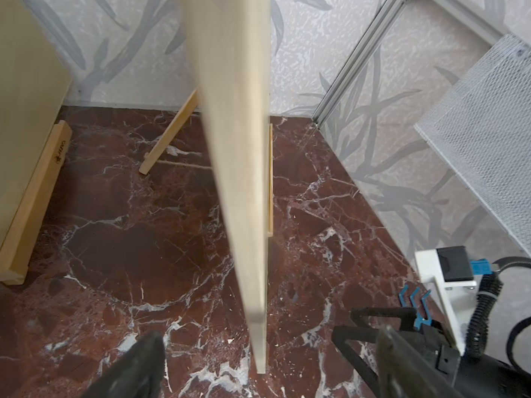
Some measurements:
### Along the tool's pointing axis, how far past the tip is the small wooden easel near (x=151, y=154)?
approx. 12.2 in

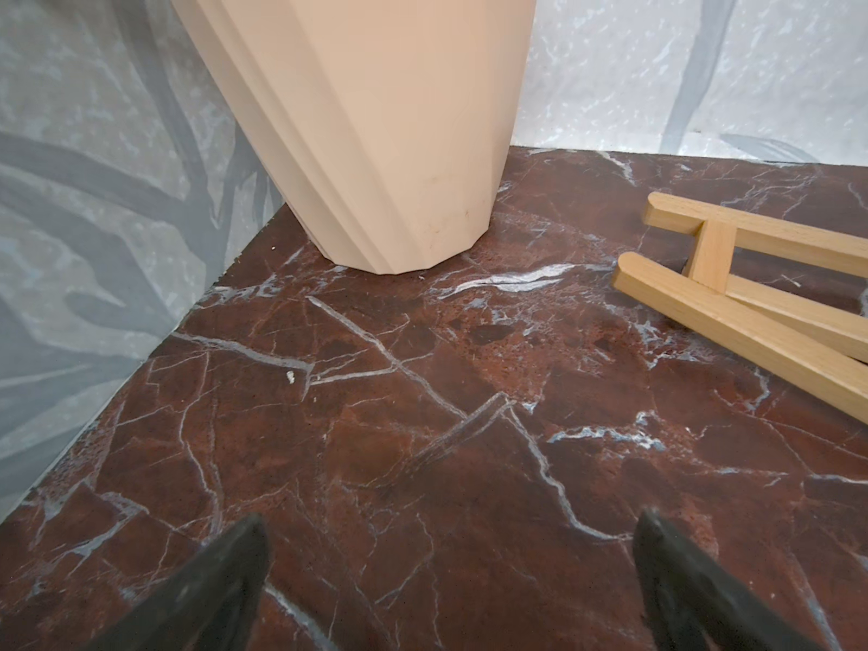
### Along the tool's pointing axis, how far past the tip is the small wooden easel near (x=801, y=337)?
approx. 3.7 in

